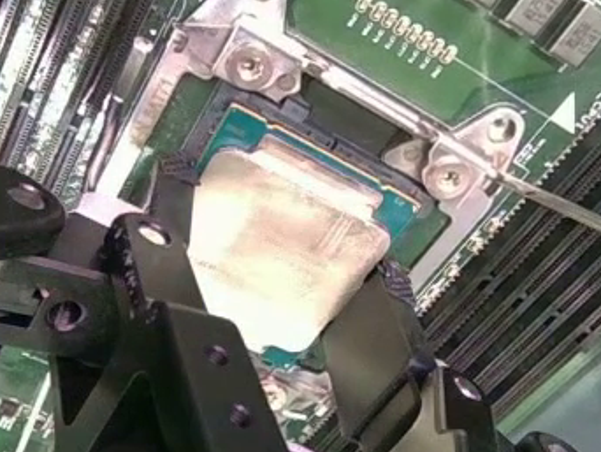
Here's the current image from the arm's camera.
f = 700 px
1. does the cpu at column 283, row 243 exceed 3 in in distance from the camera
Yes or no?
Yes.
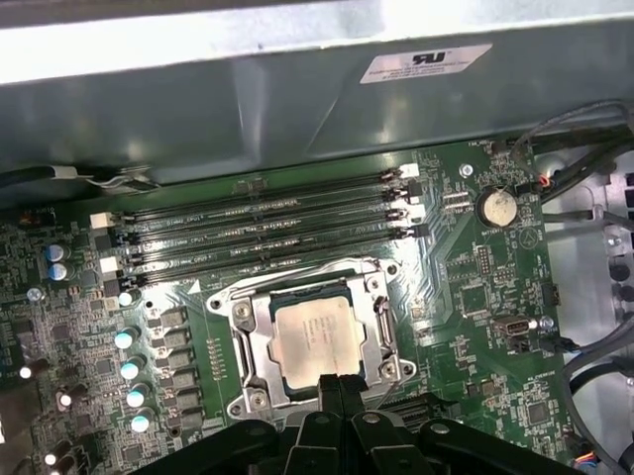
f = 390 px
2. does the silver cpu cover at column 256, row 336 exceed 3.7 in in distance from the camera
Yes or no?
Yes.
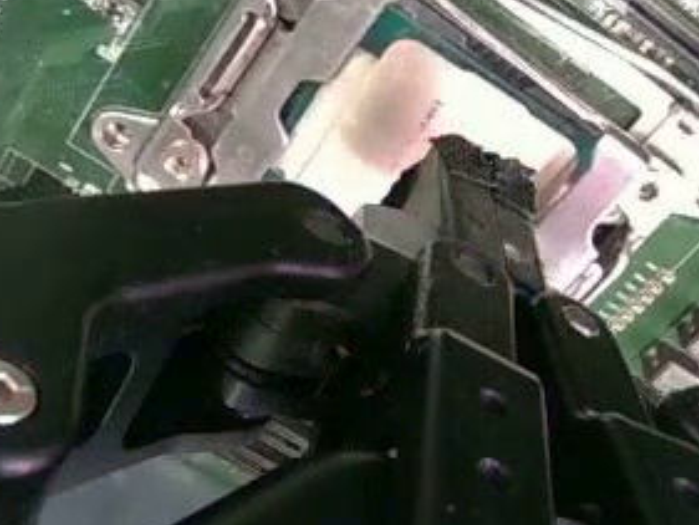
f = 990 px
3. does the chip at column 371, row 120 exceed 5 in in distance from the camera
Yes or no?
Yes.
